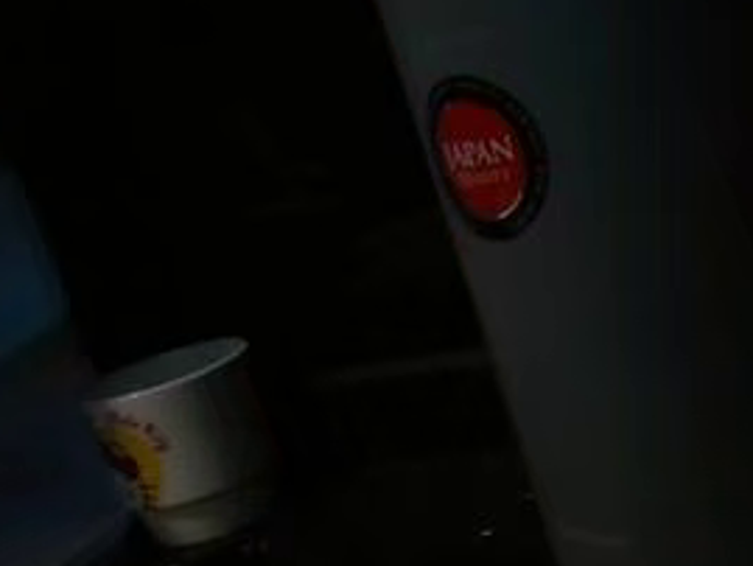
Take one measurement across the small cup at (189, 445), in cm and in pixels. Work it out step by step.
Actual size ≈ 7.0 cm
Opposite edges: (113, 464), (263, 427)
Size in pixels = sqrt((263 - 113)^2 + (464 - 427)^2) = 154 px
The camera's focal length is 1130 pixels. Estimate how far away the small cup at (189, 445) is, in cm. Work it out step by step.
Distance = focal length * actual size / size in pixels = 1130 * 7.0 / 154 = 51.4 cm
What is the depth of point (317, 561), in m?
0.482
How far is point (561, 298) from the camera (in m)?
0.328
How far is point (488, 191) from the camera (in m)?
0.325
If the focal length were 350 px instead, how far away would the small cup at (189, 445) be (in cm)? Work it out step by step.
Distance = focal length * actual size / size in pixels = 350 * 7.0 / 154 = 15.9 cm
